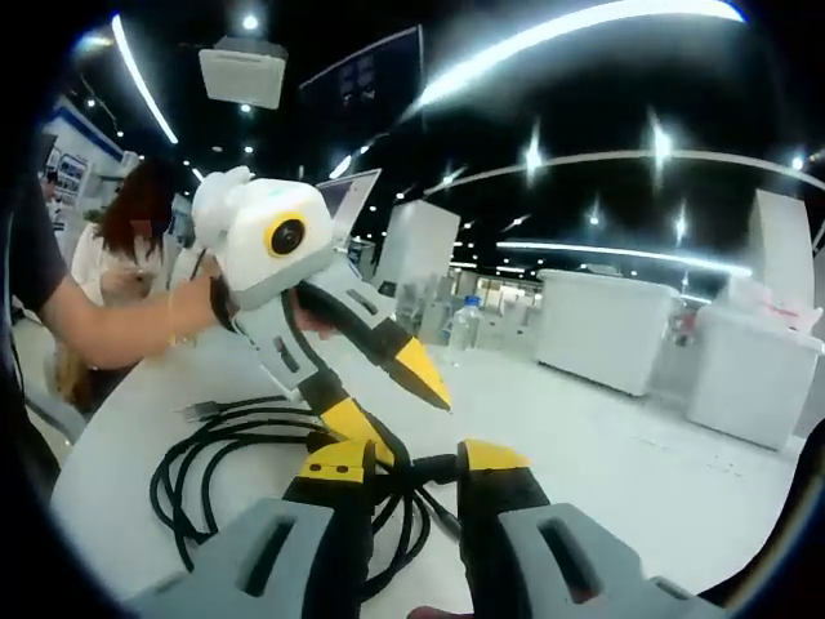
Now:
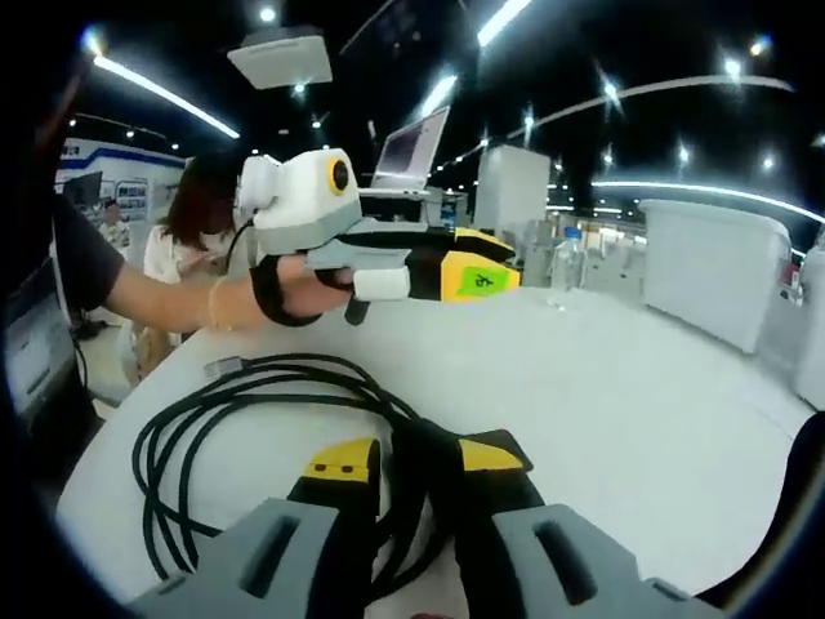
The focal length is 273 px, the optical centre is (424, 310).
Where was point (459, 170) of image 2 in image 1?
[370, 220]
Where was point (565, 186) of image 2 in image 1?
[471, 244]
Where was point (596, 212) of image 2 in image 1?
[498, 270]
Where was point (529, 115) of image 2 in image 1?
[449, 174]
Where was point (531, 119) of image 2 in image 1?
[450, 178]
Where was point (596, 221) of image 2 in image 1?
[497, 279]
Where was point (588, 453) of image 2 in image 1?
hidden
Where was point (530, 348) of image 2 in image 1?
hidden
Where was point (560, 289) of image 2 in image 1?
[455, 348]
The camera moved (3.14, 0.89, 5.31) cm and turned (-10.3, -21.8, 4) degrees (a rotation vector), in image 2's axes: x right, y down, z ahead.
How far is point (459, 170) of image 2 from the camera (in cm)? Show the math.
Same point in image 1: (370, 220)
Lens distortion: too large to triangulate
Depth by eye: about 498.6 cm
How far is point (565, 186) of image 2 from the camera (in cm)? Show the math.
Same point in image 1: (471, 244)
Lens distortion: too large to triangulate
Depth by eye: about 411.1 cm
